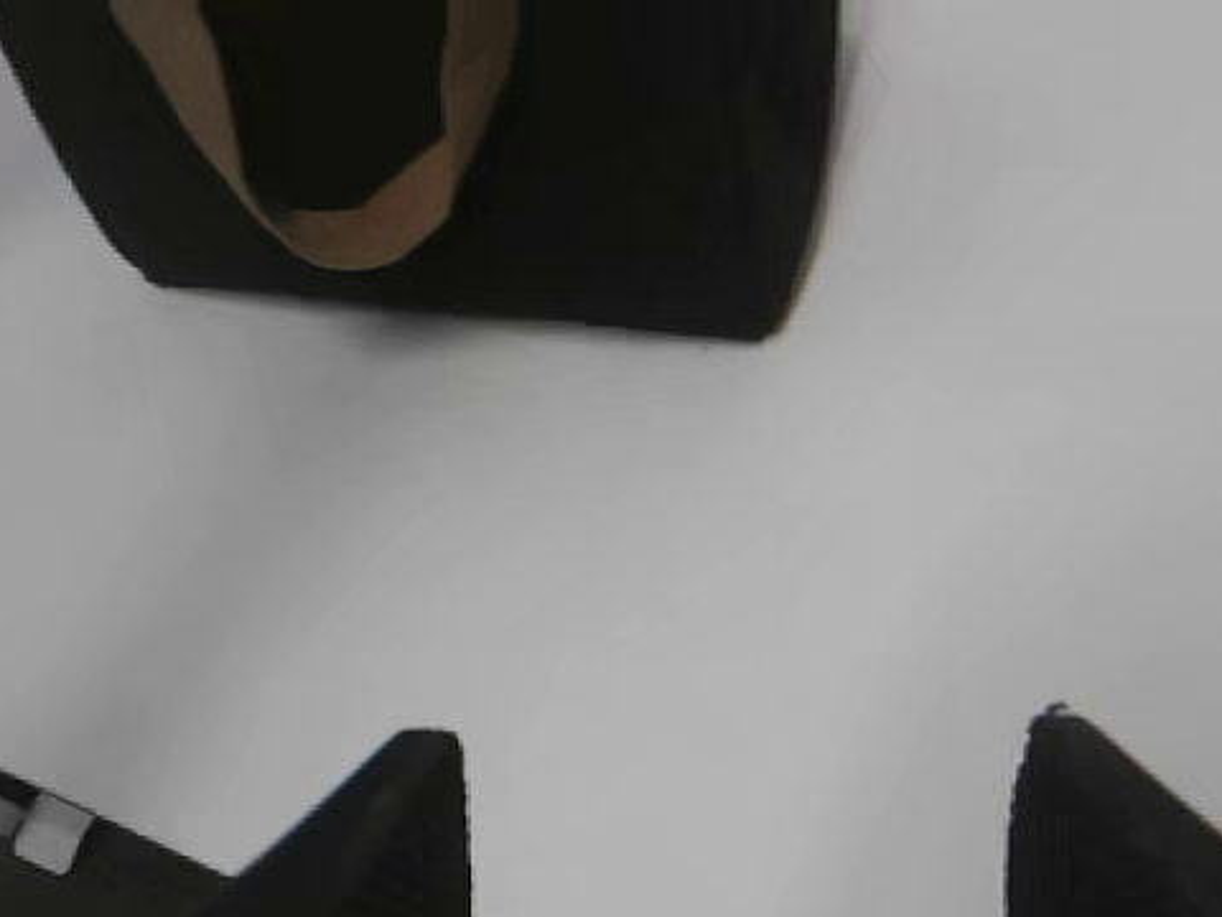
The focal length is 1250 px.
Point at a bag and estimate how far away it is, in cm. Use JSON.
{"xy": [619, 179], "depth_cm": 38.2}
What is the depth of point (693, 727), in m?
0.37
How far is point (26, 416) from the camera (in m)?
0.45
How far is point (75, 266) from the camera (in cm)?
48.1
